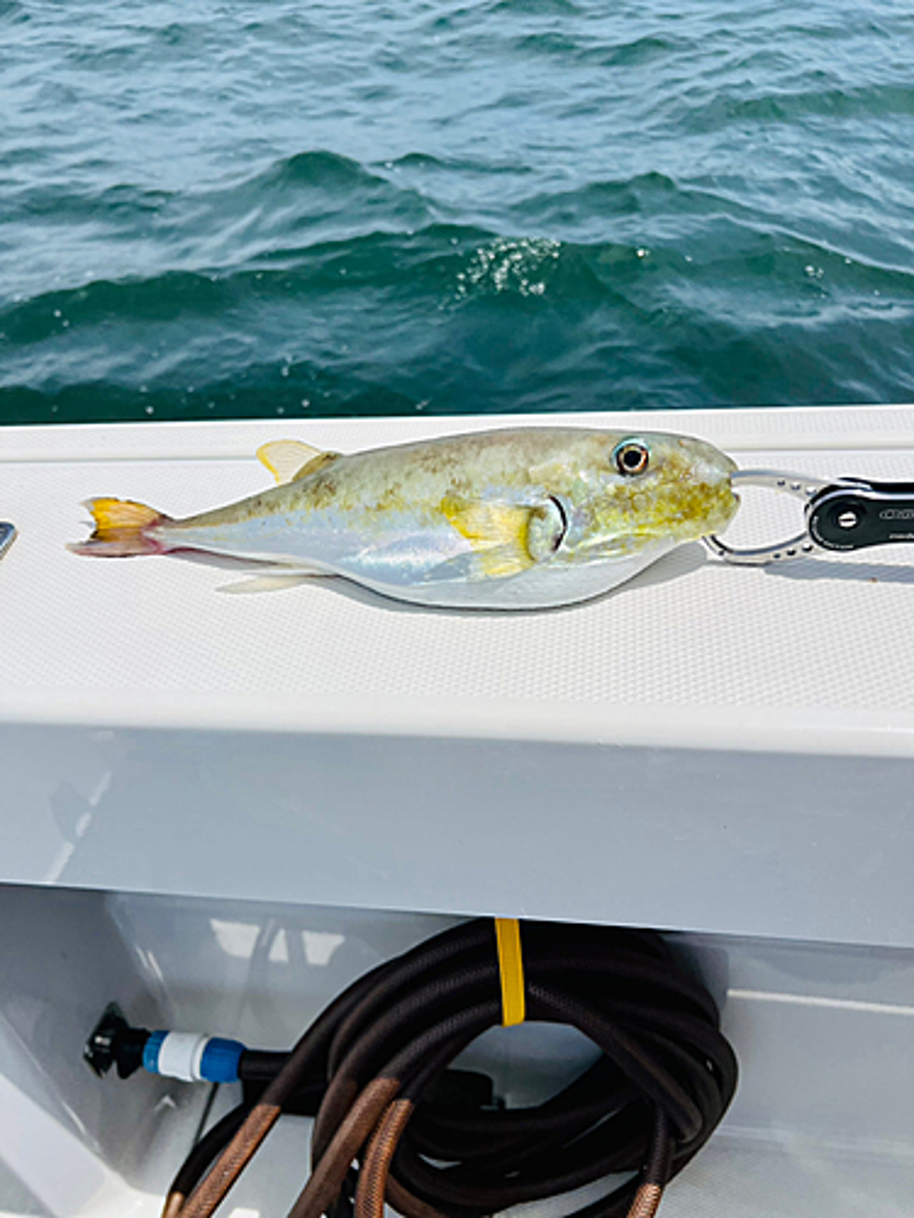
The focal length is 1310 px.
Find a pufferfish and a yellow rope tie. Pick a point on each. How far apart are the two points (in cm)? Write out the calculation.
Pufferfish: pixel (457, 515), depth ~ 52.9 cm
Yellow rope tie: pixel (510, 970), depth ~ 60.7 cm
Gap in the image plane ~ 20.7 cm
Depth gap = 60.7 - 52.9 = 7.8 cm
Total distance = sqrt(gap in the image plane**2 + depth gap**2) = sqrt(20.7**2 + 7.8**2) = 22.1 cm
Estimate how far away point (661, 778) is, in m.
0.480
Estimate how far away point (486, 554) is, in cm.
52.5
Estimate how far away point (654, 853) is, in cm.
49.8
